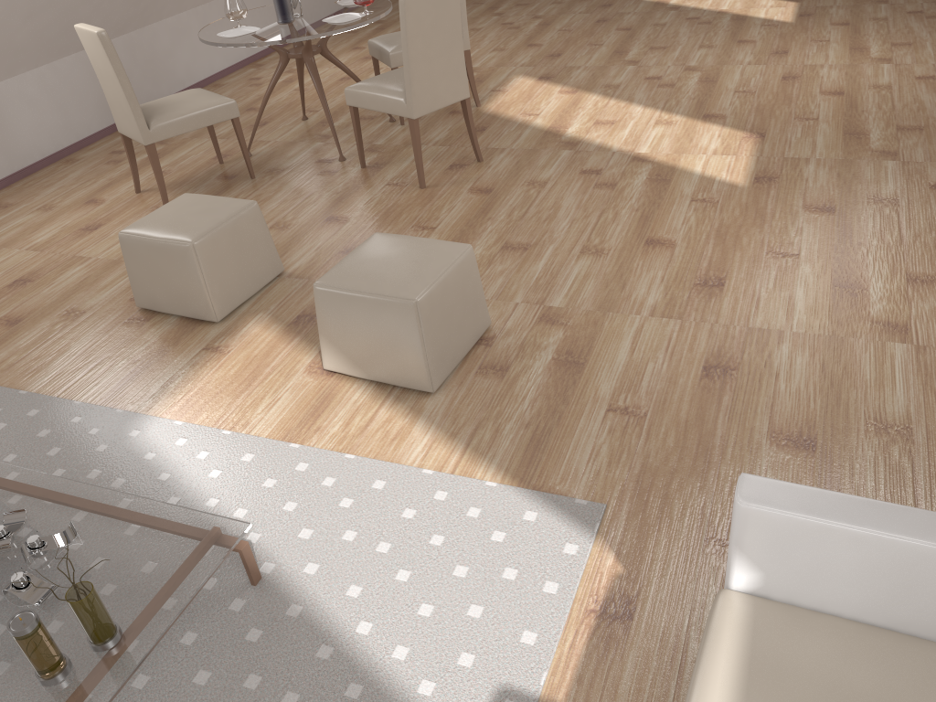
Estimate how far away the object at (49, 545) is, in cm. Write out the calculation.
Edges: (26, 559), (77, 533)
Physical size ≈ 15.7 cm
Size in the image = √((77 − 26)² + (559 − 533)²) = 57 px
Focal length ≈ 810 px
Depth = focal length × physical size / size in the image = 810 × 15.7 / 57 = 223.1 cm
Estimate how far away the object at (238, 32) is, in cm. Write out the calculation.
Edges: (217, 35), (258, 27)
Physical size ≈ 24.7 cm
Size in the image = √((258 − 217)² + (35 − 27)²) = 42 px
Depth = focal length × physical size / size in the image = 810 × 24.7 / 42 = 476.4 cm
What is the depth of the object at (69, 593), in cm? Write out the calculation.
Edges: (30, 535), (117, 642)
Physical size ≈ 31.2 cm
Size in the image = √((117 − 30)² + (642 − 535)²) = 138 px
Depth = focal length × physical size / size in the image = 810 × 31.2 / 138 = 183.1 cm
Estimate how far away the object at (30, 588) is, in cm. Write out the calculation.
Edges: (10, 577), (47, 597)
Physical size ≈ 10.8 cm
Size in the image = √((47 − 10)² + (597 − 577)²) = 42 px
Depth = focal length × physical size / size in the image = 810 × 10.8 / 42 = 208.3 cm
